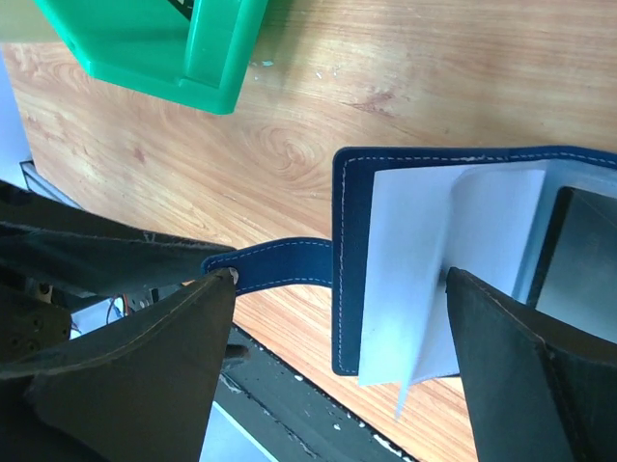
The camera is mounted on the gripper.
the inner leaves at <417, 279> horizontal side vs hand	right
